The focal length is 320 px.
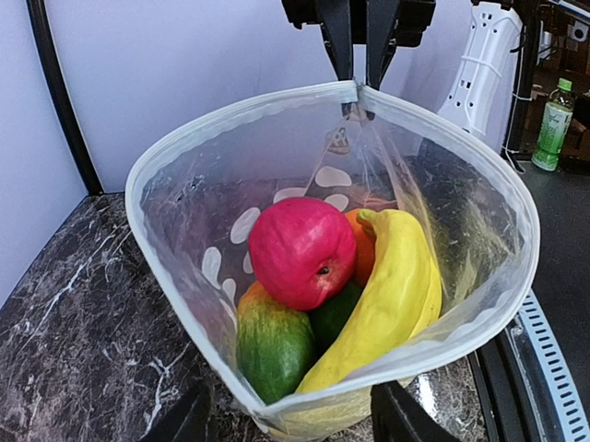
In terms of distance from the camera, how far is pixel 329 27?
156mm

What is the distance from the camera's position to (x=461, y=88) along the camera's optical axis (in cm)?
34.3

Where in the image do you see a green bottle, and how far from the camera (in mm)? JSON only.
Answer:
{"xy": [555, 124], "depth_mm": 477}

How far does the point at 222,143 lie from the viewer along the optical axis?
0.157m

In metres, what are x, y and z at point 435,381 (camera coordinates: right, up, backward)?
(0.150, -0.161, -0.267)

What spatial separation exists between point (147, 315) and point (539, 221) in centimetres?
63.1

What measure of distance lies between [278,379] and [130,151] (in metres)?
0.653

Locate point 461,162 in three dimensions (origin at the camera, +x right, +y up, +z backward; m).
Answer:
(0.083, 0.028, -0.133)

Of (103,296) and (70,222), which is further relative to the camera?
(70,222)

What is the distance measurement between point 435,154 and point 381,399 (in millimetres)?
119

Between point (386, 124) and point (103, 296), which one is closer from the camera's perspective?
point (386, 124)

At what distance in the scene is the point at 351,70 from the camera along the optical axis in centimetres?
16.3

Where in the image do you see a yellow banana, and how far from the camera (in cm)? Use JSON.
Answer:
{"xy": [387, 295], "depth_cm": 15.2}

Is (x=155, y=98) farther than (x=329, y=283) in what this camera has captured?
Yes

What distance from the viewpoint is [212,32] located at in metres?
0.505

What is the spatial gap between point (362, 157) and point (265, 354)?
141 millimetres

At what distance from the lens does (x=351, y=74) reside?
0.164 meters

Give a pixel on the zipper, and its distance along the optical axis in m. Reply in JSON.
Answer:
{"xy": [231, 110], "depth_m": 0.147}

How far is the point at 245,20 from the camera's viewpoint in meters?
0.493

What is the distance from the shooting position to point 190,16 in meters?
0.484
